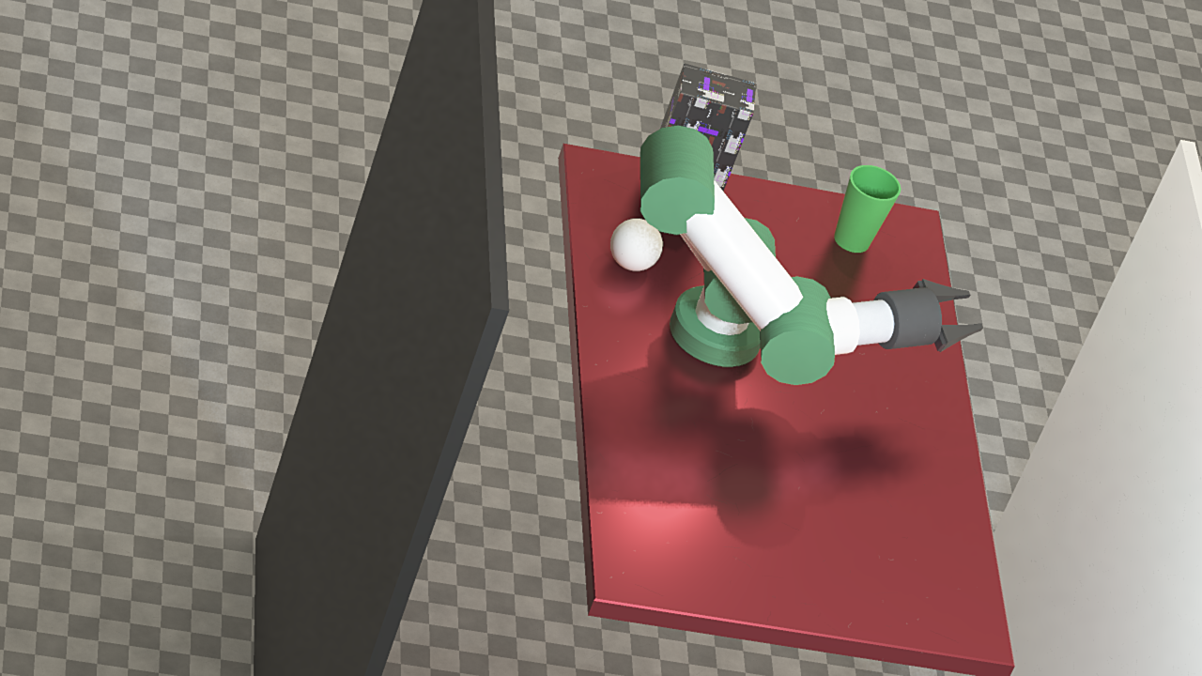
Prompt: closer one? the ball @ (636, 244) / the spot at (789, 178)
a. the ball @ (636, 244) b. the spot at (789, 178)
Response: a.

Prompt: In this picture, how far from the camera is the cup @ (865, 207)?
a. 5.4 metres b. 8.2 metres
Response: a.

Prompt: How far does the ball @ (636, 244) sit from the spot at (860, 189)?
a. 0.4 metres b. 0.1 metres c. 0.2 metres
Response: a.

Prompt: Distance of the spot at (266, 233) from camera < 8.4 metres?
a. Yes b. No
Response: a.

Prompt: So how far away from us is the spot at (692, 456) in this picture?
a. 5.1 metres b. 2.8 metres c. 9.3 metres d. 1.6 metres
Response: a.

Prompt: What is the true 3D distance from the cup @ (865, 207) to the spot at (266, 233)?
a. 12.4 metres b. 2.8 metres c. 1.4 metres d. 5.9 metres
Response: c.

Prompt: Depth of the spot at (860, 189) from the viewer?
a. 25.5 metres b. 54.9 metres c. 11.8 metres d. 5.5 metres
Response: d.

